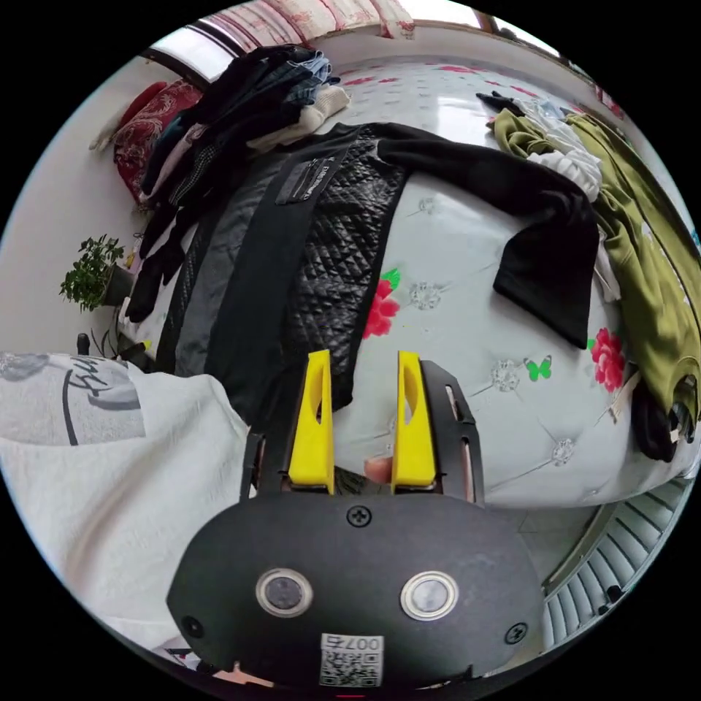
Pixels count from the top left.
> How far is the surface at 393,350 from where the picture was taken?
263 mm
> Depth comparison between the surface at 343,183 and the surface at 477,204: which is farther?
the surface at 343,183
> How far does the surface at 347,445 lie from the point of view of this shot?
262 mm
> how far is the surface at 391,301 from the surface at 323,310 in real life
96 mm
> Estimate how far from the lens the surface at 323,310 is.
285 mm
> Between the surface at 393,350 and the surface at 477,204, how far is it?
285 mm
